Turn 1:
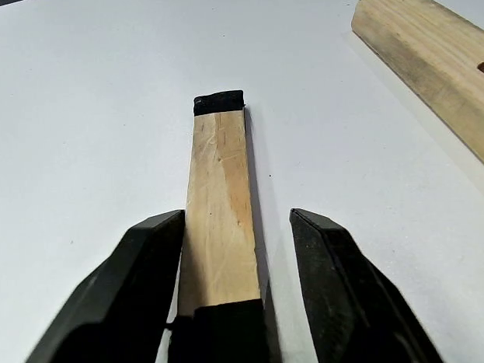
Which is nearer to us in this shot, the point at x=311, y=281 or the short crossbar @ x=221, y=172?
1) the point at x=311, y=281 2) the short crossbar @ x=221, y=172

1)

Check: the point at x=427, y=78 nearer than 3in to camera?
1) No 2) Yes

1)

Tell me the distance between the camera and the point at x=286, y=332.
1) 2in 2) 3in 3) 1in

2)

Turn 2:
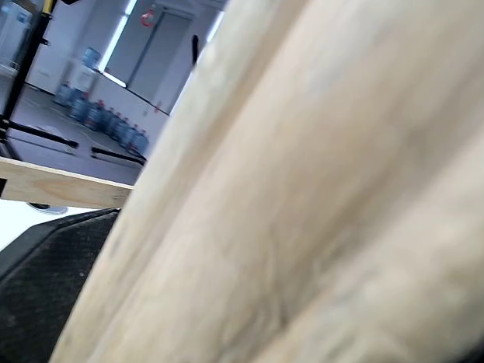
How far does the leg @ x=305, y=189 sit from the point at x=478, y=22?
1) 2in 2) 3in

1)

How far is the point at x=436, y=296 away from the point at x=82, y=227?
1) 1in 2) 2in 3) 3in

3)

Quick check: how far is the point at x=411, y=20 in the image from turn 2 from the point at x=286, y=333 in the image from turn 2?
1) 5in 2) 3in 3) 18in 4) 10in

2)

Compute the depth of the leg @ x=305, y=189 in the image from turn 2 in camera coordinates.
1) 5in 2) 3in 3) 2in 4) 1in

3)

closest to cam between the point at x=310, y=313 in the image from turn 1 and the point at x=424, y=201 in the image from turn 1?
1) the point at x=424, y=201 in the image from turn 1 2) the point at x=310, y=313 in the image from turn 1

2)

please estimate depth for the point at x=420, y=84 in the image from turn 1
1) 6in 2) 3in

1)

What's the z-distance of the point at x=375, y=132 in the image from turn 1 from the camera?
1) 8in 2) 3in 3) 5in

3)

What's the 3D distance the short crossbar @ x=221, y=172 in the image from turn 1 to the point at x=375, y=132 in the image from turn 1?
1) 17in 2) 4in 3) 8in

2)

